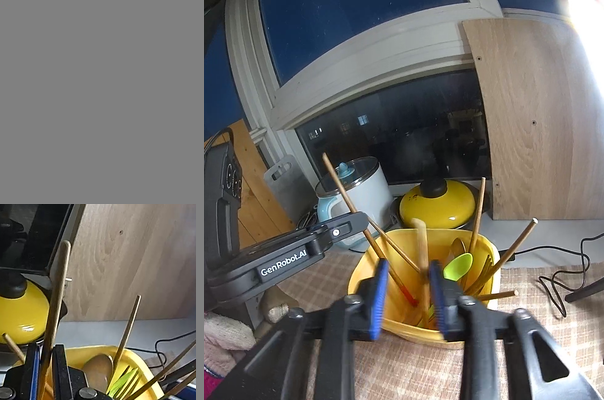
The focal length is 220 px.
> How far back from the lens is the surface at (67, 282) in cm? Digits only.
40.1
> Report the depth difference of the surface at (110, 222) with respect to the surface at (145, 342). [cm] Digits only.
-15.5
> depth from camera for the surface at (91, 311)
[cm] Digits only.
47.9
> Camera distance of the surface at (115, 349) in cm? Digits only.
22.8
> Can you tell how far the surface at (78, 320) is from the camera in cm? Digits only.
47.5
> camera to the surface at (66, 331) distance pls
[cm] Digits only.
43.8
